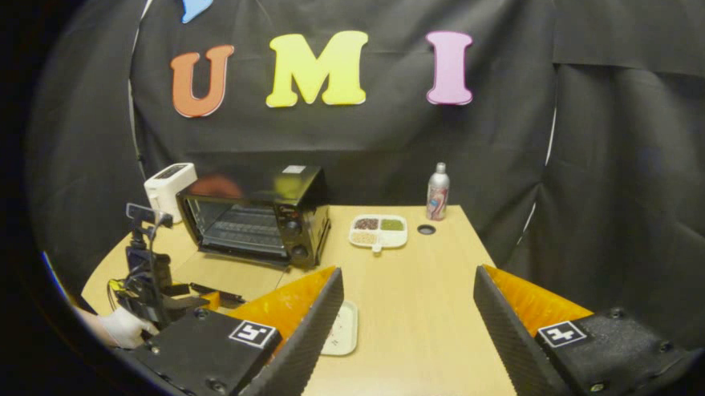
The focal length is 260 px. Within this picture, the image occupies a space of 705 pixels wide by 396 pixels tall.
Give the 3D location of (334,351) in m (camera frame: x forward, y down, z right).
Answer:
(0.366, 0.300, -0.047)

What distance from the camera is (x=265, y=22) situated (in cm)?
68.4

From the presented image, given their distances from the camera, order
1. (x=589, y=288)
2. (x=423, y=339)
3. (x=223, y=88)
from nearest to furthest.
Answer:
(x=423, y=339) < (x=589, y=288) < (x=223, y=88)

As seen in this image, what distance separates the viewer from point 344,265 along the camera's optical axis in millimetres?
588

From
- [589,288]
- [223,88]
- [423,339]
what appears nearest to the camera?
[423,339]

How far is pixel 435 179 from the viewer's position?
0.695 meters

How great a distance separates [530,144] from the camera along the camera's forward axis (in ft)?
2.511

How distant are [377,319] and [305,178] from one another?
39.2 centimetres

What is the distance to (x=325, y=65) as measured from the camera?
0.747m

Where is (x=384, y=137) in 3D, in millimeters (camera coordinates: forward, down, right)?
(833, -230, 105)

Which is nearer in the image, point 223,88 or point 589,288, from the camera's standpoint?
point 589,288

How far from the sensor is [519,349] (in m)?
0.066

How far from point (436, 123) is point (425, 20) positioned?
16.74 inches

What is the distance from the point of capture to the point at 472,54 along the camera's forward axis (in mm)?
656

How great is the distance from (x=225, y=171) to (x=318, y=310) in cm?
68.4

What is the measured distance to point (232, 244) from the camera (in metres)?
0.613

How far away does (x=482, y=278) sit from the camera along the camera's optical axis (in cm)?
12.5

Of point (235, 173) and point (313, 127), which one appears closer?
point (235, 173)

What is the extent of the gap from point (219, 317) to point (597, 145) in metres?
0.936

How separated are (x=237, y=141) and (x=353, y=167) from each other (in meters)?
0.449

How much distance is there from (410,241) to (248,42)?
0.946 m

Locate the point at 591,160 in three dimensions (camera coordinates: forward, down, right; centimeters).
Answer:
(53.7, -11.4, 74.9)

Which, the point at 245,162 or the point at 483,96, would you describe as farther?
the point at 245,162
